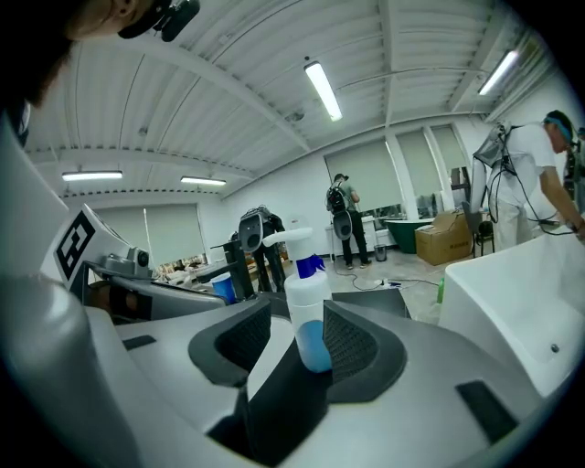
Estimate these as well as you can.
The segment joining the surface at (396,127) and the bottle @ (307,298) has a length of 4.05 metres.
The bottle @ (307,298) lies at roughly 0.12 metres from the camera.
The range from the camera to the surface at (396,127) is 2.26 metres.
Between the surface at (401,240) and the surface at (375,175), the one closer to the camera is the surface at (401,240).
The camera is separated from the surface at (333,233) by 2.84 metres.
